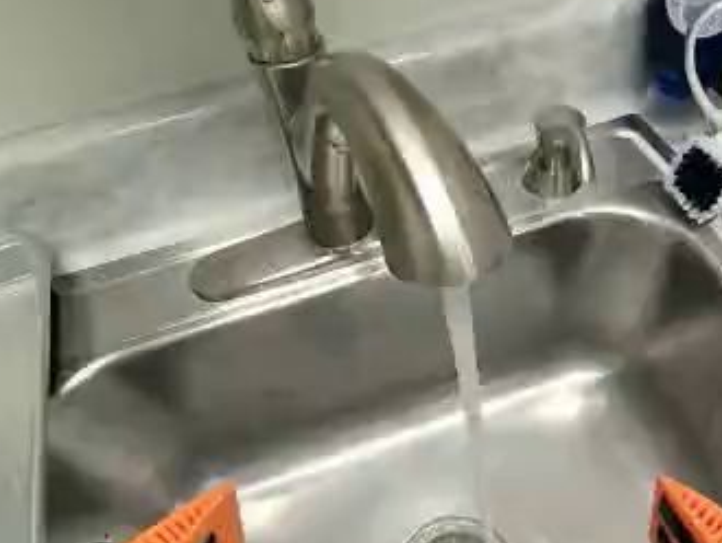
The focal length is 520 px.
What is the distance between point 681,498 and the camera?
13.7 centimetres

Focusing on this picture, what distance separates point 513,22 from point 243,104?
23.5 centimetres

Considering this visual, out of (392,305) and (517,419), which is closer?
(392,305)

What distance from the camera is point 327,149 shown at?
1.154 feet

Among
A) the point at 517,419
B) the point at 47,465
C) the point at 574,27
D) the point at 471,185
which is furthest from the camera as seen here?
the point at 517,419

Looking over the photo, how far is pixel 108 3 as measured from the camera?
1.380 ft

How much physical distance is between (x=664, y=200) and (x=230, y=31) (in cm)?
37.1

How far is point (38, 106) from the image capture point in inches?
17.93

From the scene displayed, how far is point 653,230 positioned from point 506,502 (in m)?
0.293

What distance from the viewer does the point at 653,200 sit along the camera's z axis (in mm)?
438

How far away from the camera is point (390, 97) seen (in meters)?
0.218

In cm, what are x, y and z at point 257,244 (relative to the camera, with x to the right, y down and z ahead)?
(-8.5, -2.0, 47.3)

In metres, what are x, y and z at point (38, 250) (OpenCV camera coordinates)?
(-0.264, -0.012, 0.488)

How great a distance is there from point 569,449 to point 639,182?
269mm

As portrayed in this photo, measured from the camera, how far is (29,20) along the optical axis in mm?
418

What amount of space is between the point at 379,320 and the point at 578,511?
27.6 centimetres

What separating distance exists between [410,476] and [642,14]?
19.09 inches

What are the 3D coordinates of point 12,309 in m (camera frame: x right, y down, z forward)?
(-0.281, 0.036, 0.472)

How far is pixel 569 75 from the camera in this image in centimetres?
50.5

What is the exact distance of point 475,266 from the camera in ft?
0.646

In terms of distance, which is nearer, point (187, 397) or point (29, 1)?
point (29, 1)

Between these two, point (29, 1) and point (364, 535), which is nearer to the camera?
point (29, 1)

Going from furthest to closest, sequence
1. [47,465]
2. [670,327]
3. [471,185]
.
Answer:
[670,327]
[47,465]
[471,185]
